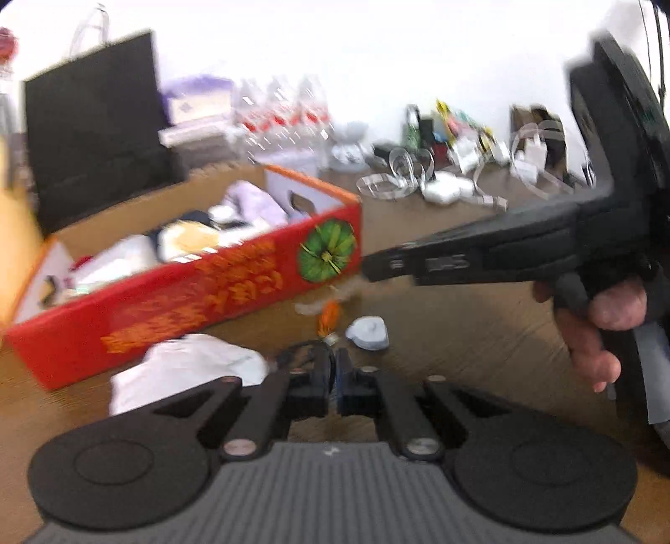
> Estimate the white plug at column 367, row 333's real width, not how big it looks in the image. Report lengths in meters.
About 0.031 meters
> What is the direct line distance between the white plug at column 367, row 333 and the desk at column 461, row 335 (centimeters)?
About 7.3 centimeters
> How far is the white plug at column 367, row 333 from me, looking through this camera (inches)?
About 8.7 inches
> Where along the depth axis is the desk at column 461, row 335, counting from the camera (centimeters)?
About 22.3 centimeters
